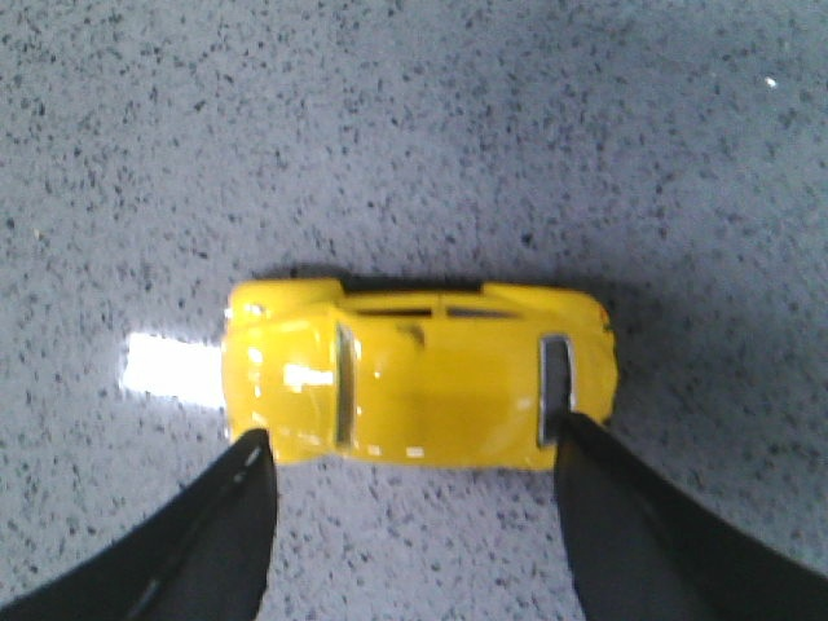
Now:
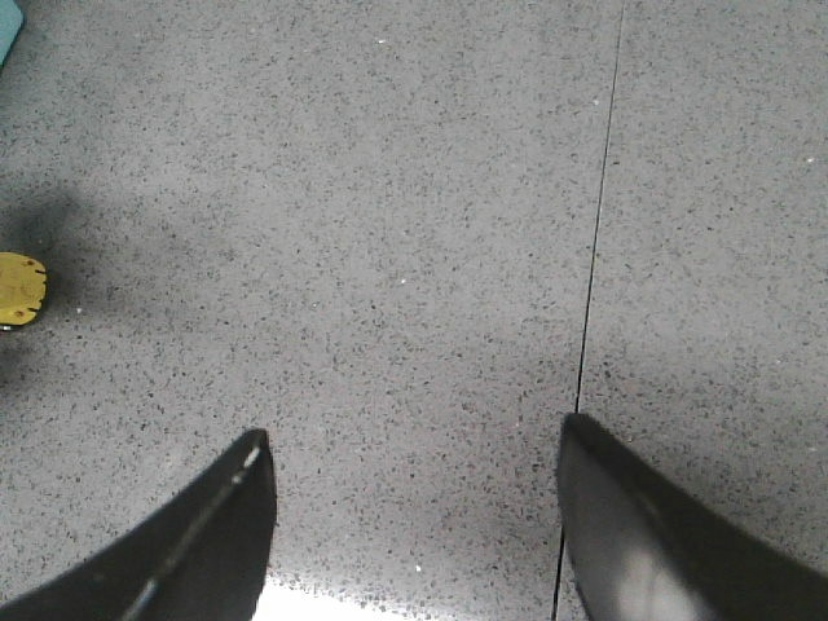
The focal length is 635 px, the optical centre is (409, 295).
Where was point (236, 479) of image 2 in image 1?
on the gripper
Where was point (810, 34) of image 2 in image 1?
out of view
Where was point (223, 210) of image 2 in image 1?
[112, 169]
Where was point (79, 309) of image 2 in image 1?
out of view
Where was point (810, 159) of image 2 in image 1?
out of view
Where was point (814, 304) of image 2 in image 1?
out of view
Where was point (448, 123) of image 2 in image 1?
out of view
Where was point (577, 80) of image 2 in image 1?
out of view
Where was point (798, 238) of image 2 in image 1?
out of view
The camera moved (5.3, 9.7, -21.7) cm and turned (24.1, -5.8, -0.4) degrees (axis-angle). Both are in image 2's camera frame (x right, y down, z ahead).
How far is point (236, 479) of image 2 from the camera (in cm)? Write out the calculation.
Match in image 1: it moves with the camera, so can't triangulate
Depth by eye ~ 9.3 cm
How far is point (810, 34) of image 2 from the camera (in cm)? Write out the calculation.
Match in image 1: out of view, so can't triangulate
Depth by eye ~ 39.1 cm
